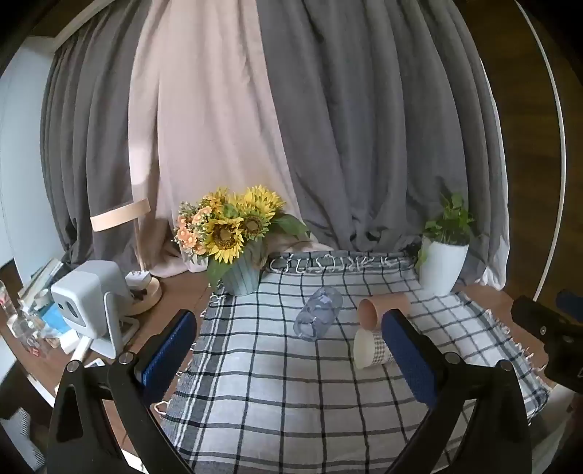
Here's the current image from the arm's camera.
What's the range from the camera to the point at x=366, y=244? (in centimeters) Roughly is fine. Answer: 69
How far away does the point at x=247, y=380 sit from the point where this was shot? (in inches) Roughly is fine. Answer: 13
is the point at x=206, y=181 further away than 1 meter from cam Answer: no
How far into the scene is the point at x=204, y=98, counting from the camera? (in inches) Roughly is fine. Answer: 19
